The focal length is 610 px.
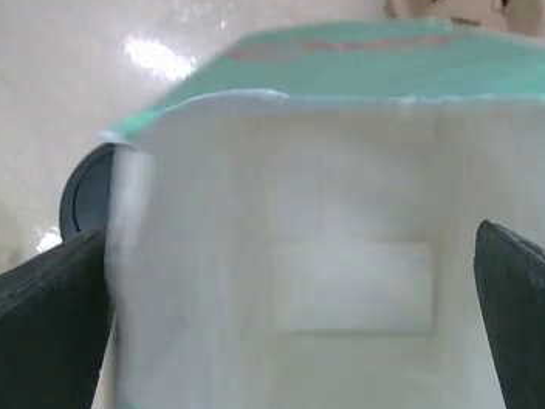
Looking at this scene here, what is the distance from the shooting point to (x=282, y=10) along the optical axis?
1.439ft

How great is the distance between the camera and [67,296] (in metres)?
0.12

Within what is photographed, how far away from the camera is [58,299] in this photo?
0.373 feet

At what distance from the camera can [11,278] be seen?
108 millimetres

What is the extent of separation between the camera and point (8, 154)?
0.46 m

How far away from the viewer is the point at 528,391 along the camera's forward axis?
11.4 centimetres

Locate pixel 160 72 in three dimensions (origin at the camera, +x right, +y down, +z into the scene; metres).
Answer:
(-0.083, -0.098, 0.450)

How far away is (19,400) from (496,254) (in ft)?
0.31

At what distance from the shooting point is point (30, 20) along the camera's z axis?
46.7 centimetres

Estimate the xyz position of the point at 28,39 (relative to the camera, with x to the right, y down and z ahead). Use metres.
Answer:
(-0.187, -0.127, 0.466)

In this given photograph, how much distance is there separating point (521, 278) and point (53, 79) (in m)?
0.42

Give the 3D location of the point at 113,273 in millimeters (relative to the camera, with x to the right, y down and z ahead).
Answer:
(-35, 15, 139)

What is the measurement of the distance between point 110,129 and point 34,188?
0.235ft

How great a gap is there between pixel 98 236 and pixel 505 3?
0.34 m

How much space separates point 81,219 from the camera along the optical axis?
0.33 metres

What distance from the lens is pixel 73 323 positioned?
122 millimetres
